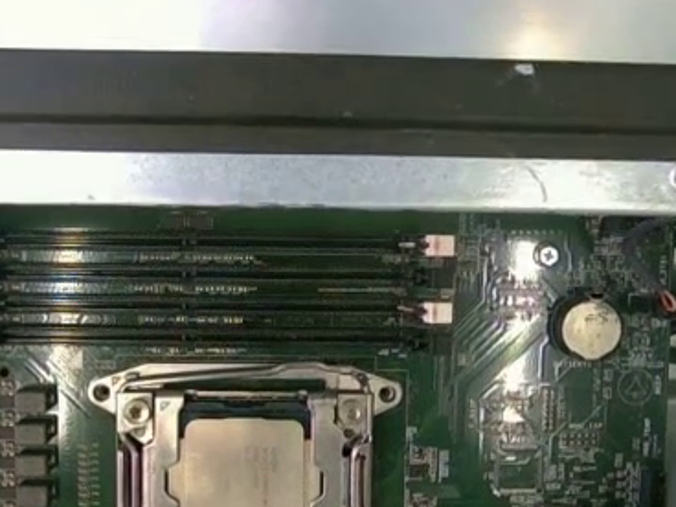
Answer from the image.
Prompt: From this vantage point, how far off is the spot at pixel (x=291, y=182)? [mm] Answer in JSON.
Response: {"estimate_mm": 91}

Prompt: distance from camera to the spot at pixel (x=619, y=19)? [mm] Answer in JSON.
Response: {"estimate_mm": 276}

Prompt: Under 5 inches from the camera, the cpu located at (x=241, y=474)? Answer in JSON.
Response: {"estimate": false}

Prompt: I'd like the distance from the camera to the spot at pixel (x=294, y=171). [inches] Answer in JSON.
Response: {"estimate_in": 3.6}

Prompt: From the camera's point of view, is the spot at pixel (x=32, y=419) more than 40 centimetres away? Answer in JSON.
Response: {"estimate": false}

